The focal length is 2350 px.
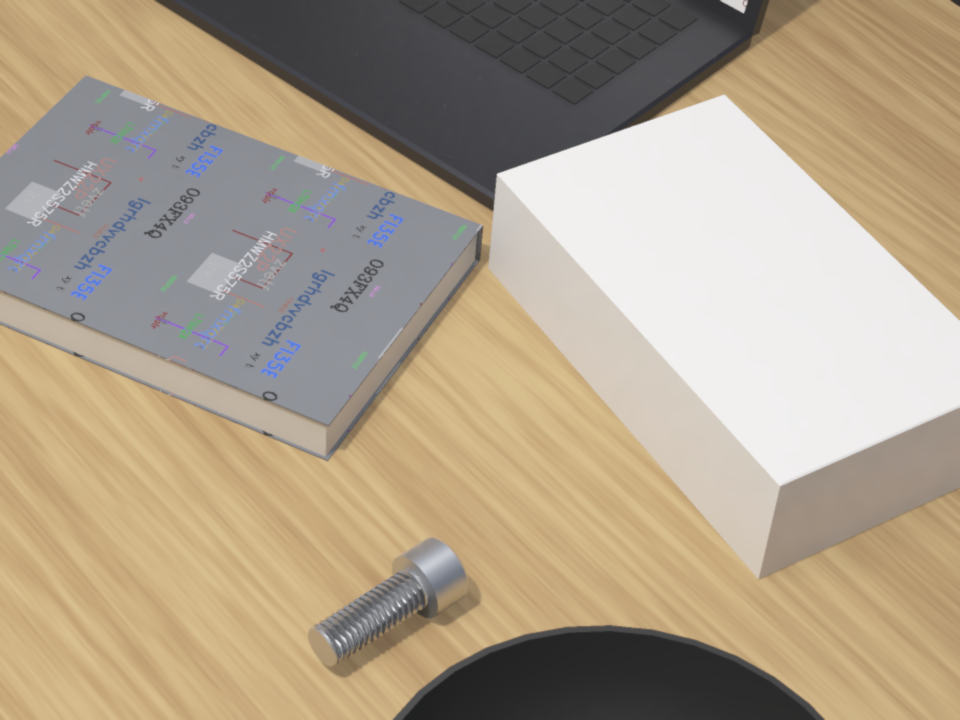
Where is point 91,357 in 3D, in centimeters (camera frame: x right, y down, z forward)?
(-18.8, -0.1, 113.8)

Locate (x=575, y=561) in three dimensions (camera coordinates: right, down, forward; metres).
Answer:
(0.043, 0.092, 1.069)

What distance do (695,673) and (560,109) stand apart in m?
0.432

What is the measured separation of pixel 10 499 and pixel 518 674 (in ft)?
0.896

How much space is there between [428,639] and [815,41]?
0.499 metres

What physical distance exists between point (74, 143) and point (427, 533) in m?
0.301

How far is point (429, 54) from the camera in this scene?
130.9 centimetres

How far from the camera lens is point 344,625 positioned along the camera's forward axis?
3.289 feet

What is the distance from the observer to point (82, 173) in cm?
119.9

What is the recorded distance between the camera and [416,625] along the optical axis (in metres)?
1.037

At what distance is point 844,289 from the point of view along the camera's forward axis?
3.657 ft

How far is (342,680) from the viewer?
1.013 meters

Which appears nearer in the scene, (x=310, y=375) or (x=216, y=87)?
(x=310, y=375)

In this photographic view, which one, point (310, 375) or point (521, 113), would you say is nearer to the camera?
point (310, 375)

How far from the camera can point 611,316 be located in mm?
1105

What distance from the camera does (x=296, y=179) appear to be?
3.957 feet

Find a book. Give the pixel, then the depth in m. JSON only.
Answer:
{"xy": [219, 264], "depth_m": 1.157}

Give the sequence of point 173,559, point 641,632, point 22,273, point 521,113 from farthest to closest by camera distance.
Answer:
1. point 521,113
2. point 22,273
3. point 173,559
4. point 641,632
